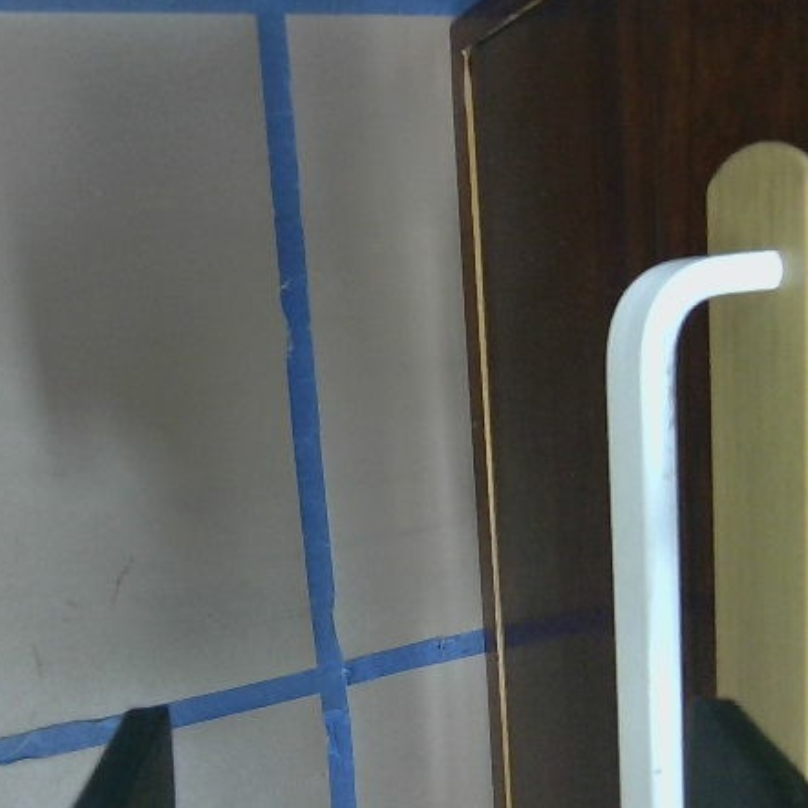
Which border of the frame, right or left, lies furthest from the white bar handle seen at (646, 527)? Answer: left
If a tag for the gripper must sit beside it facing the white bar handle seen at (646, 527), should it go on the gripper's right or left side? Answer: right
